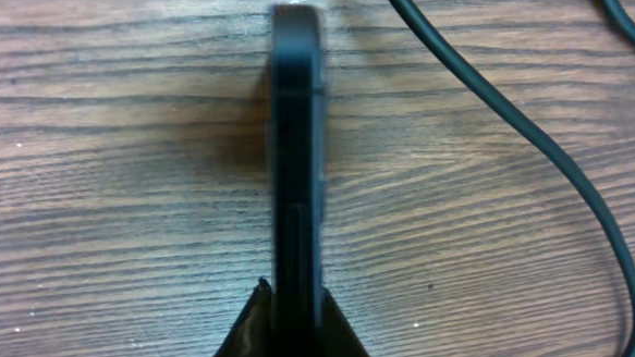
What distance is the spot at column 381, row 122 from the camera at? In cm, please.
about 13.0 centimetres
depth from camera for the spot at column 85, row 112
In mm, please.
about 115 millimetres
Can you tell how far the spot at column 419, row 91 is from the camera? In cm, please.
about 12.9 centimetres
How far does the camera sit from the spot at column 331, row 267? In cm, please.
about 14.2 centimetres
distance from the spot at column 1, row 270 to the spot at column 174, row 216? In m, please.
about 0.067 metres
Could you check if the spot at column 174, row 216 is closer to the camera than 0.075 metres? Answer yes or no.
no
